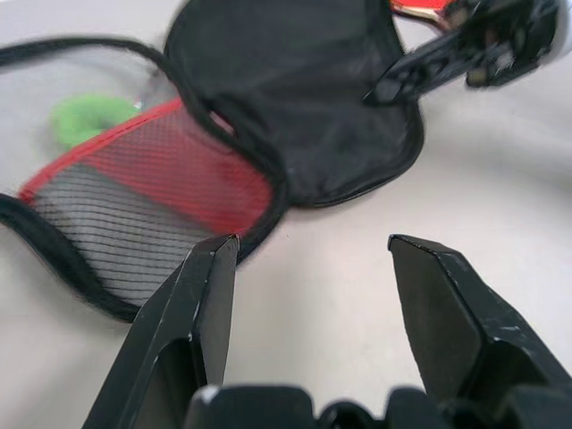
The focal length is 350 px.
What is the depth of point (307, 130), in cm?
23.3
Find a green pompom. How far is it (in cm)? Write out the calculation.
Pixel: (82, 116)
Endpoints: (55, 131), (119, 98)
Apparent size = √((119 - 55)² + (131 - 98)²) = 72 px
True size ≈ 4.7 cm
Distance from the camera = focal length × true size / apparent size = 350 × 4.7 / 72 = 22.8 cm
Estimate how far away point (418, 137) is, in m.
0.247
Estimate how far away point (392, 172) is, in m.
0.228
